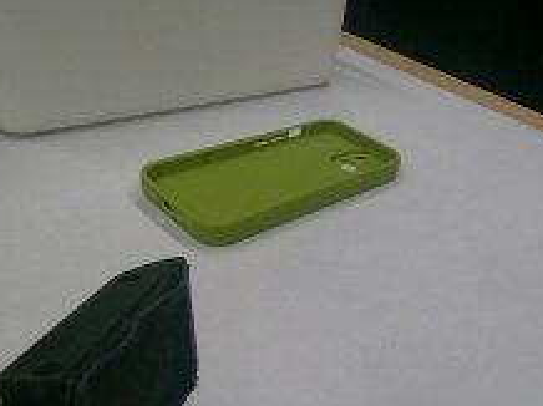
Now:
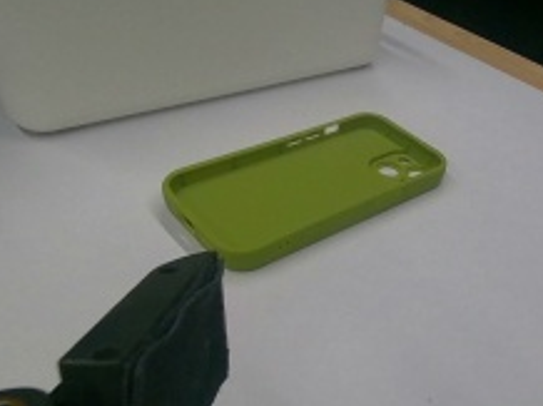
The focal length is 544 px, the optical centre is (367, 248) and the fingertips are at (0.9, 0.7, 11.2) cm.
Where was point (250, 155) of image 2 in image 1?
[221, 152]
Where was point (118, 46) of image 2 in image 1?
[97, 53]
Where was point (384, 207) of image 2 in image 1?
[346, 195]
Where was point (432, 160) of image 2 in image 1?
[387, 156]
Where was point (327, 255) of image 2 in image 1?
[296, 232]
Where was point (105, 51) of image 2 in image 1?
[85, 57]
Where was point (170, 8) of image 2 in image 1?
[146, 22]
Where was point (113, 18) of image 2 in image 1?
[93, 28]
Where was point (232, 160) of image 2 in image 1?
[204, 155]
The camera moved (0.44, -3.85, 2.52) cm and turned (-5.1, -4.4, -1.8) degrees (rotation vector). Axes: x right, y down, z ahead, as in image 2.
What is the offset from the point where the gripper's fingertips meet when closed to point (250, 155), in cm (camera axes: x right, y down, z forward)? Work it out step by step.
In image 1: (221, 152)
Lens distortion: small
Corrected for the turn = (221, 152) rotated by (5.1, 4.4, 1.8) degrees = (266, 99)
Shift in y = 99 - 155 = -56 px
Pixels from centre = 99 - 248 = -149 px
Depth = (focal length × move down - pixels from centre × move ahead) / shift = (544 × (-3.85) - (-149) × 2.52) / (-56) = (-2094.4 - (-375.48)) / (-56) = -1718.92 / (-56) = 30.7 cm
Right of the camera = (x - centre x) × depth / focal length = (250 - 367) × 30.7 / 544 = -6.6 cm
Down from the camera = (y - centre y) × depth / focal length = (155 - 248) × 30.7 / 544 = -5.2 cm
From the fingertips = (right, down, depth) - fingertips = (-6.6, -5.2, 30.7) - (0.9, 0.7, 11.2) = (-7.5, -5.9, 19.5) cm
Would closing now pinch that exact spot? no
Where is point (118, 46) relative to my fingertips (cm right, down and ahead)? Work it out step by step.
In image 1: (97, 53)
Lens distortion: small
Corrected for the turn = (97, 53) rotated by (5.1, 4.4, 1.8) degrees = (145, -4)
Shift in y = -4 - 46 = -50 px
Pixels from centre = -4 - 248 = -252 px
Depth = (focal length × move down - pixels from centre × move ahead) / shift = (544 × (-3.85) - (-252) × 2.52) / (-50) = (-2094.4 - (-635.04)) / (-50) = -1459.36 / (-50) = 29.2 cm
Right of the camera ≈ -13.5 cm
Down from the camera ≈ -11.0 cm
From the fingertips = (right, down, depth) - fingertips = (-13.5, -11.0, 29.2) - (0.9, 0.7, 11.2) = (-14.4, -11.7, 18.0) cm
Would closing now pinch that exact spot? no
